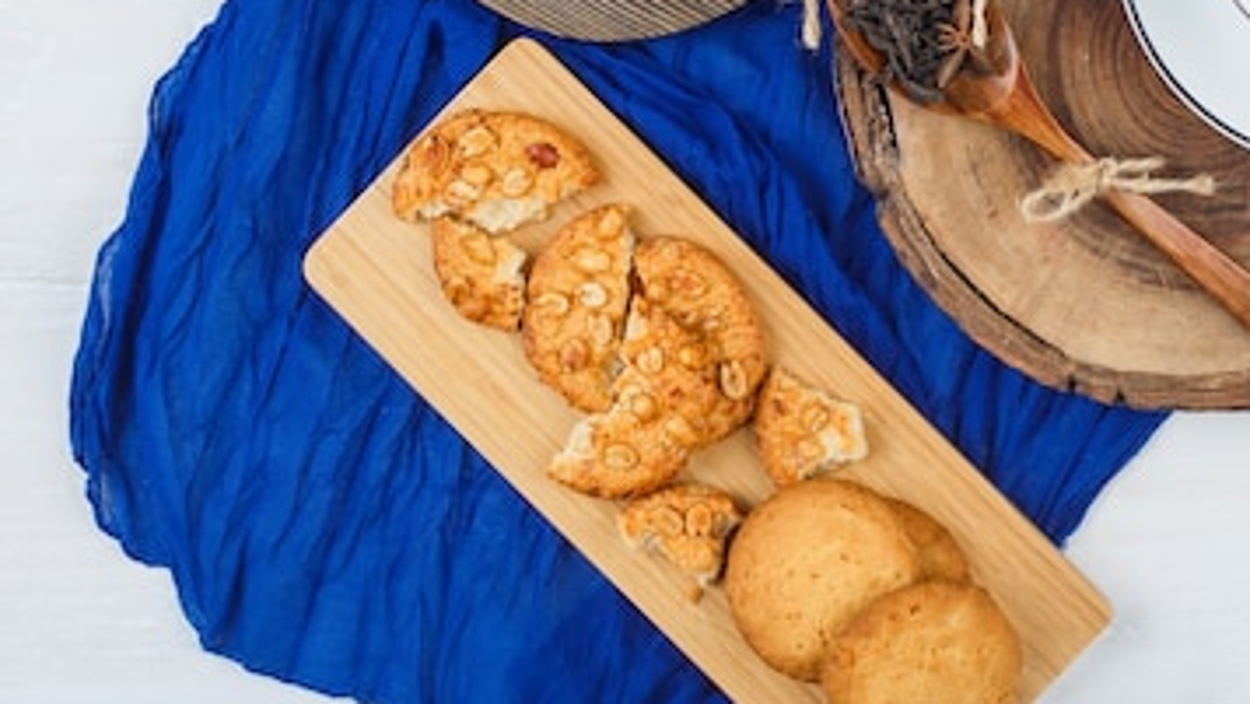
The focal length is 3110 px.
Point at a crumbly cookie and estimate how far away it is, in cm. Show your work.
Position in the image: (691, 341)
Edge pixels: (667, 239), (719, 436)
Apparent span = sqrt((719 - 667)^2 + (436 - 239)^2) = 204 px
Physical span ≈ 6.4 cm
Distance from the camera = focal length * physical span / apparent span = 3110 * 6.4 / 204 = 97.6 cm
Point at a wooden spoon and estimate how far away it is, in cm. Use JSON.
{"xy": [1041, 127], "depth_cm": 91.9}
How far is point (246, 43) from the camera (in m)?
1.005
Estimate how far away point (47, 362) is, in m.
1.025
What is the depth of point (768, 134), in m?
0.999
